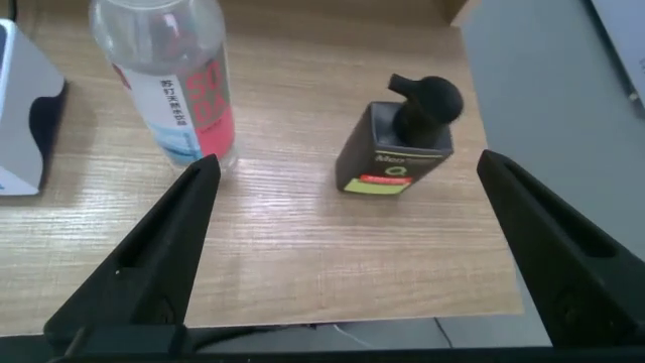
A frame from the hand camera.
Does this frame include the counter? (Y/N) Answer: Y
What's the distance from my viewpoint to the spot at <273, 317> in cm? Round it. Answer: 27
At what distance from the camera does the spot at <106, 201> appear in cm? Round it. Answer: 27
